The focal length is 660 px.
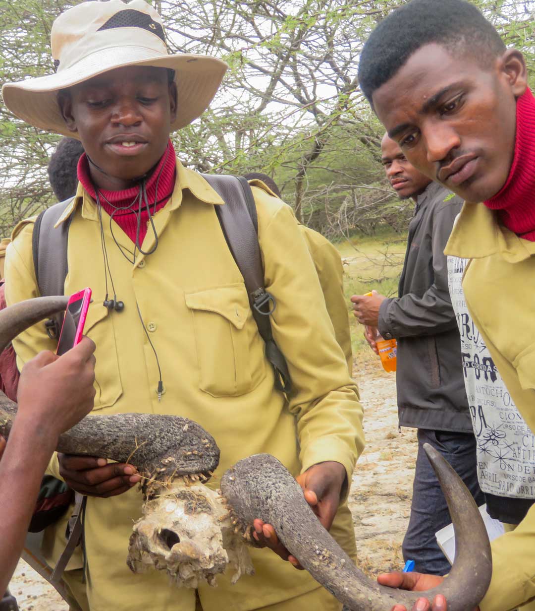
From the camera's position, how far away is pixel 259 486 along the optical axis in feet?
6.72

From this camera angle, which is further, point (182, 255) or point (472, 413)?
point (472, 413)

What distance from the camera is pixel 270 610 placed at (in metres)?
2.26

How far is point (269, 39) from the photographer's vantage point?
677cm

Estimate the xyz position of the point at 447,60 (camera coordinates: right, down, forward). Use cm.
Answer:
(50, -68, 182)

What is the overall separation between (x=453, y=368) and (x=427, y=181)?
3.99 feet

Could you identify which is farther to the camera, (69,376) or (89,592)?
(89,592)

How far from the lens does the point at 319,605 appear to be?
7.57 feet

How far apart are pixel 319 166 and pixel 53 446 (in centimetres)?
761

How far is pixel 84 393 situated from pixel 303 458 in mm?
762

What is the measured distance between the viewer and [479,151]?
1810 millimetres

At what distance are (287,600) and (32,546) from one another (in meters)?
1.07

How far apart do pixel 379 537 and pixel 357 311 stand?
1.77 metres

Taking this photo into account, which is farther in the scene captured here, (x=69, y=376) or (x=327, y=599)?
(x=327, y=599)

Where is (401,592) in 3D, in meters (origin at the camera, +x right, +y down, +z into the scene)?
(0.36, 0.77, 1.77)

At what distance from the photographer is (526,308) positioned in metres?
1.90

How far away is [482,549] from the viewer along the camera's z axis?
1765 millimetres

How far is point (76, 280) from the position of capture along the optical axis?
2.33 meters

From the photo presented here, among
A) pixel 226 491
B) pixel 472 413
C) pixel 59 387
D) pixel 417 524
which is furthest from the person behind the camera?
pixel 417 524

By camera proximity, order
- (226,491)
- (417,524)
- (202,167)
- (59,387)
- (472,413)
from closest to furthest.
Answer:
1. (59,387)
2. (226,491)
3. (472,413)
4. (417,524)
5. (202,167)

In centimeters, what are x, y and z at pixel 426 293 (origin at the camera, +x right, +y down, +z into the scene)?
(92, -7, 381)

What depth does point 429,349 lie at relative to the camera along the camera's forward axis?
3861mm

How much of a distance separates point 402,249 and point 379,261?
1182mm
